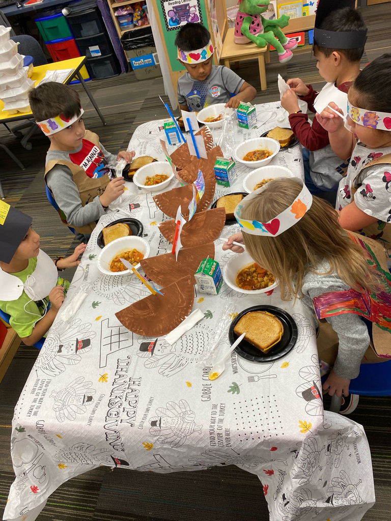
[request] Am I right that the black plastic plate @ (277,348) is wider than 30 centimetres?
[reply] No.
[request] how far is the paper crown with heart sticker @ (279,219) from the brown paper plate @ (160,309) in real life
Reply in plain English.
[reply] Estimated: 40 centimetres.
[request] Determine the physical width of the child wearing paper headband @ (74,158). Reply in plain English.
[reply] Somewhere near 32 centimetres.
